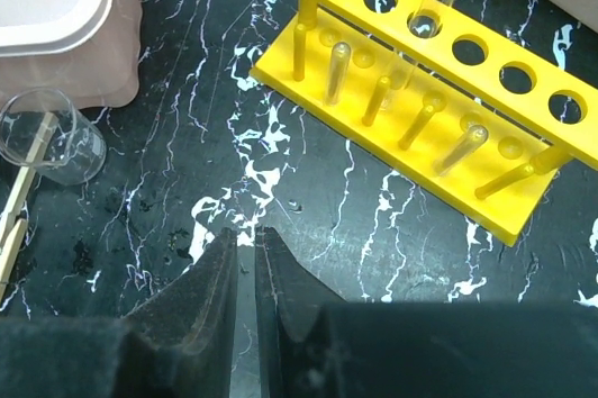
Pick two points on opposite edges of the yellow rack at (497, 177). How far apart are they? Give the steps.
Physical size ~ 11.3 cm
Opposite edges: (391, 164), (472, 20)
Size in pixels = sqrt((472 - 391)**2 + (164 - 20)**2) = 165 px
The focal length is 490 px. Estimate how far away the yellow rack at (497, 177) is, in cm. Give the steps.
Depth = focal length * physical size / size in pixels = 490 * 11.3 / 165 = 33.6 cm
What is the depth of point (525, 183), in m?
0.343
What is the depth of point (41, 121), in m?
0.371
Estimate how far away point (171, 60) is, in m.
0.410
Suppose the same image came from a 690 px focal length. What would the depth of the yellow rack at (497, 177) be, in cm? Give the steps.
Depth = focal length * physical size / size in pixels = 690 * 11.3 / 165 = 47.3 cm
